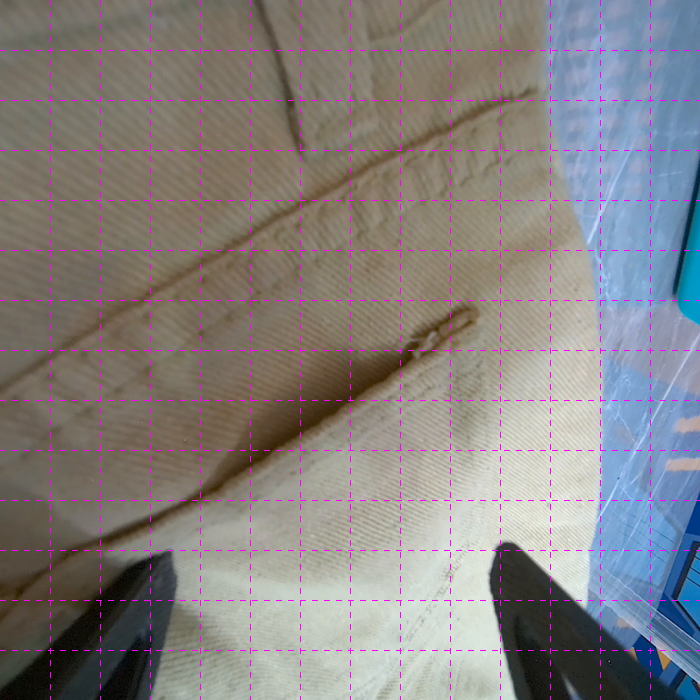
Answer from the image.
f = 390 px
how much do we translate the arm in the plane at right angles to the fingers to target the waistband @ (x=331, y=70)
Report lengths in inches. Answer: left 0.0 inches, up 3.8 inches
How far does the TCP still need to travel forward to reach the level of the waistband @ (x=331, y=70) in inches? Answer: 0.9 inches
